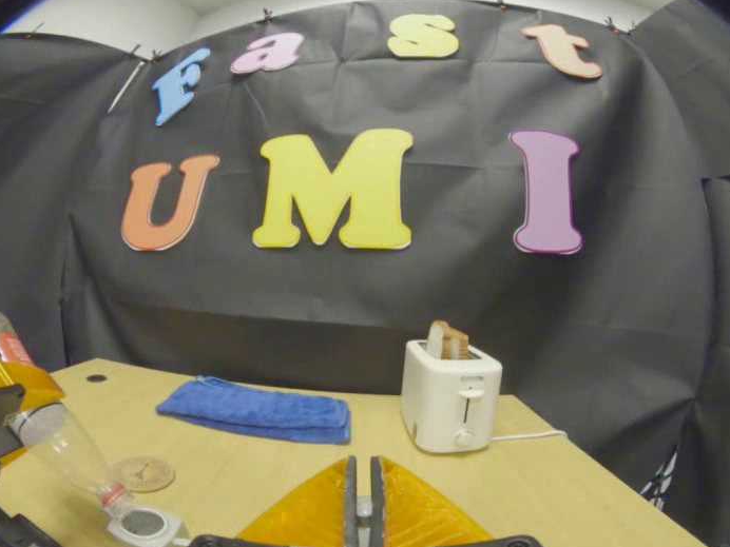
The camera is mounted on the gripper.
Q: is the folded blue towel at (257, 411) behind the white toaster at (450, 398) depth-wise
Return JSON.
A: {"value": true}
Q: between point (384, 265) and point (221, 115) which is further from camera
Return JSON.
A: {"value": "point (221, 115)"}
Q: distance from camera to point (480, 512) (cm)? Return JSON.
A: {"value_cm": 26.7}
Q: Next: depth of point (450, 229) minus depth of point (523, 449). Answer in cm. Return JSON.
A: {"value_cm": 22.7}
